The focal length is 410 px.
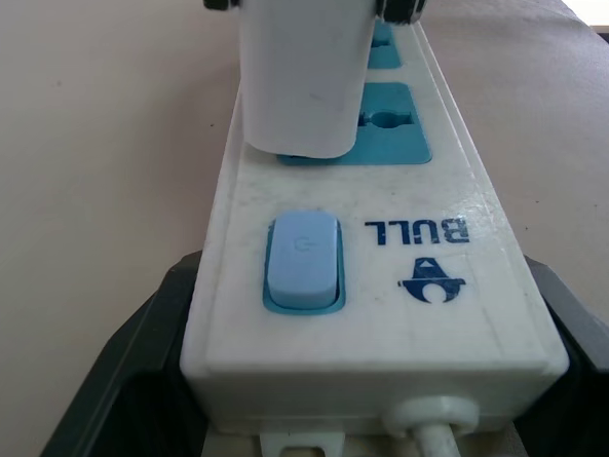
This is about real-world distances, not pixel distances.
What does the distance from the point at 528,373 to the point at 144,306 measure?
0.07 metres

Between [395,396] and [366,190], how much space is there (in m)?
0.04

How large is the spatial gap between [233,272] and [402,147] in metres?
0.05

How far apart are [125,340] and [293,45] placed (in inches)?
2.26

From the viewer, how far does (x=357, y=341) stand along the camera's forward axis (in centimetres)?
6.3

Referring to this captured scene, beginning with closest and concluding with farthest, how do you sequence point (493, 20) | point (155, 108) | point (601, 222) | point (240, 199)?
point (240, 199)
point (601, 222)
point (155, 108)
point (493, 20)

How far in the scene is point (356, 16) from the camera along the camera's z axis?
0.217ft

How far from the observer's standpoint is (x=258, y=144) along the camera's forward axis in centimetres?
8.6

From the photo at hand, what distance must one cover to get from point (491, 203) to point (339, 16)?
46mm

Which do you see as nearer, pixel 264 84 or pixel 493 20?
pixel 264 84

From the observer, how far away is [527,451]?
0.07 m

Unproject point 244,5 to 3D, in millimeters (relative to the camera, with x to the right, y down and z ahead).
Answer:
(-10, -37, 67)

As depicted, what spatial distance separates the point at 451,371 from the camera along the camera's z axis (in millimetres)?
61

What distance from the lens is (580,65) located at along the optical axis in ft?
0.62

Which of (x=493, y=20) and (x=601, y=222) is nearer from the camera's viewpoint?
(x=601, y=222)

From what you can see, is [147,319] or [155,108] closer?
[147,319]

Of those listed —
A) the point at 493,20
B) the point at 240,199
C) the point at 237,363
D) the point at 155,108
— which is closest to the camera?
the point at 237,363

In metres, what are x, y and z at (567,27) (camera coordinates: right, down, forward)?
(0.144, -0.110, 0.216)

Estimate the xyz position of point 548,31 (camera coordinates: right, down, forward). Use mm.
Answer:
(133, -108, 215)

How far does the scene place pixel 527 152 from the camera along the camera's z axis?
0.476ft

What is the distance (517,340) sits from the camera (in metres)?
0.06

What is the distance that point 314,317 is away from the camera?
6.6 cm
